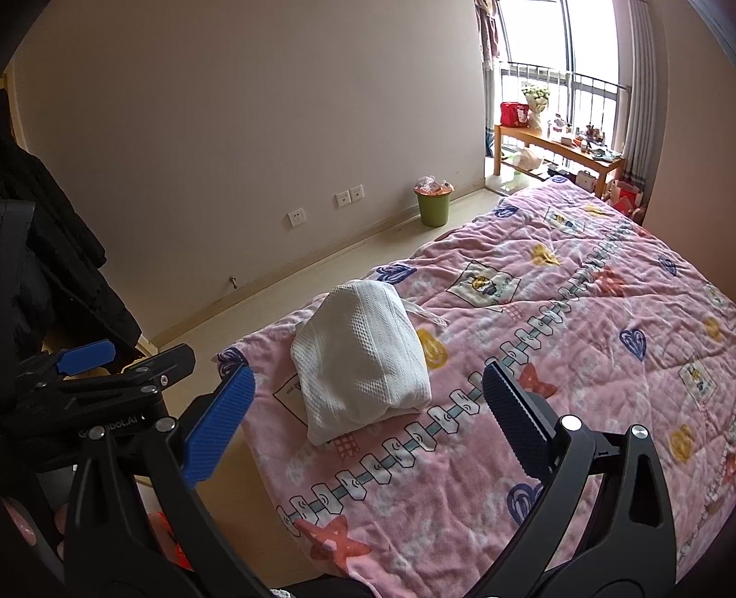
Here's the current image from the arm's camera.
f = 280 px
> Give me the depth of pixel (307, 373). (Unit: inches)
The depth of pixel (307, 373) is 25.2 in.
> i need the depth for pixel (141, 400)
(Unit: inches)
Pixel (141, 400) has a depth from the camera of 3.2 in.
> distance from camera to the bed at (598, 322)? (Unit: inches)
The distance from the camera to the bed at (598, 322) is 24.9 in.
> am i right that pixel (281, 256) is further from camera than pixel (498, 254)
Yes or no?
Yes
